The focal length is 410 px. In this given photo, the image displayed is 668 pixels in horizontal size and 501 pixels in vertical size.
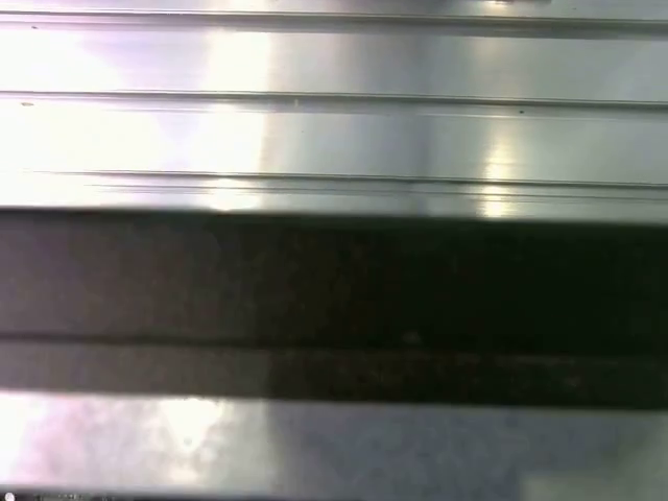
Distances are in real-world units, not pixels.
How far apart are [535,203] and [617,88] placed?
0.068 metres

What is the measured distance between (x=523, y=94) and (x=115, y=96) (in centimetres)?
20.4

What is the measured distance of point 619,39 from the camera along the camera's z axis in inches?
7.87

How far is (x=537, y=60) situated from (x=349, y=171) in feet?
0.352

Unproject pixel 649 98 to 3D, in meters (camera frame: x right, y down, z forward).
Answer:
(0.155, -0.077, 0.200)

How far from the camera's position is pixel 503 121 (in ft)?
0.668

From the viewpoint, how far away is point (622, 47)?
0.656 feet

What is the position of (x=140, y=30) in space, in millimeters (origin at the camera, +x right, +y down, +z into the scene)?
(-98, -114, 207)

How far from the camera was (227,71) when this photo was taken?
8.08 inches

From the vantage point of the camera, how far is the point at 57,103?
207 mm

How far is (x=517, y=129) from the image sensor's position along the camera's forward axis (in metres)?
0.204

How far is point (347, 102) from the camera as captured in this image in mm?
204

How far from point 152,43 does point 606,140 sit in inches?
9.14

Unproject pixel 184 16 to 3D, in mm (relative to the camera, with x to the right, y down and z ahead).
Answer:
(-76, -121, 207)

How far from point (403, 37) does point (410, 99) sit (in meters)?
0.032

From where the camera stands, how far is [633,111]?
0.658ft

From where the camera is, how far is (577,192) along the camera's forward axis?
0.674ft

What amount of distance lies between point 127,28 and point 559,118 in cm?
22.1
